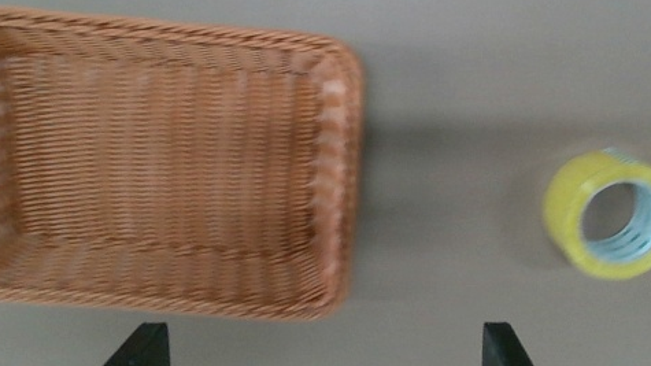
Toward which side of the picture must the tape be pushed to come into line with the gripper? Answer: left
Tell me: which way should the gripper move sideways to avoid the brown basket at (126, 162), left or right? Answer: right
Compared to the brown basket at (126, 162), is the tape down or up on screen? Answer: down
Would 0.1 m of travel straight ahead put the fingertips further forward than the brown basket at (126, 162)? Write 1 for yes and 0 for no. Answer: 0
